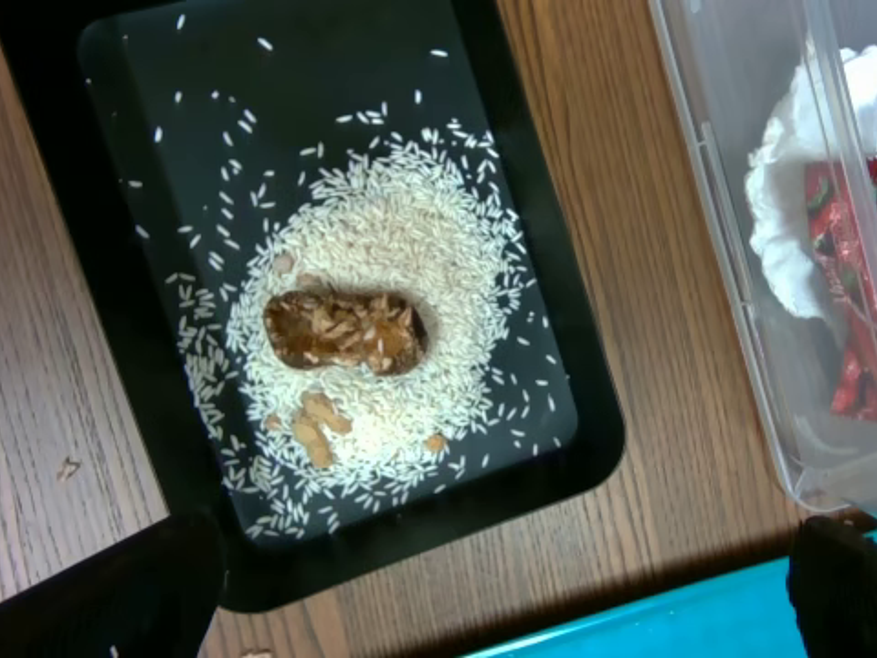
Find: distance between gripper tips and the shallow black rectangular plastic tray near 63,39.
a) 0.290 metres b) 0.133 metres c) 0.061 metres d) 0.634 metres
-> a) 0.290 metres
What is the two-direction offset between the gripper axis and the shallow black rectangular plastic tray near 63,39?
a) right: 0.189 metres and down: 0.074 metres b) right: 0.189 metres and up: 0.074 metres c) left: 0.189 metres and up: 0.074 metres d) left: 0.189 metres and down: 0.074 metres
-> c) left: 0.189 metres and up: 0.074 metres
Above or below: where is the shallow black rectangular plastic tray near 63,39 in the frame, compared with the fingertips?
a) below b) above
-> b) above
